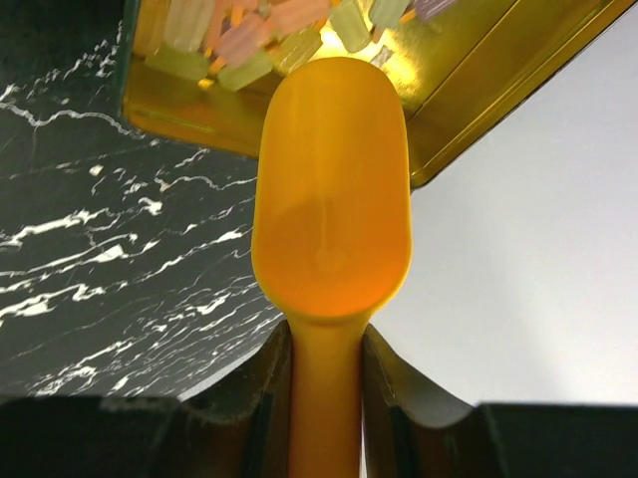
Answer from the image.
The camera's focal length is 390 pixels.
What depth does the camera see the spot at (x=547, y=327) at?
Roughly 55.7 cm from the viewpoint.

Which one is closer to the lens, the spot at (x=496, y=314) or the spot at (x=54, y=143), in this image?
The spot at (x=54, y=143) is nearer the lens.

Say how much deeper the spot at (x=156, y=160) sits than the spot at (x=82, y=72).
By about 6.7 cm.

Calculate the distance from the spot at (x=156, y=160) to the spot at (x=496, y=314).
Just about 55.5 cm.

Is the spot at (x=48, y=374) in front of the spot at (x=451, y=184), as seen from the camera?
yes

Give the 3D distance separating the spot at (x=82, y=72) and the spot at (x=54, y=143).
About 4.4 cm, straight-line.

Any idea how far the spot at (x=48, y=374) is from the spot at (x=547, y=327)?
They're about 60.6 cm apart.

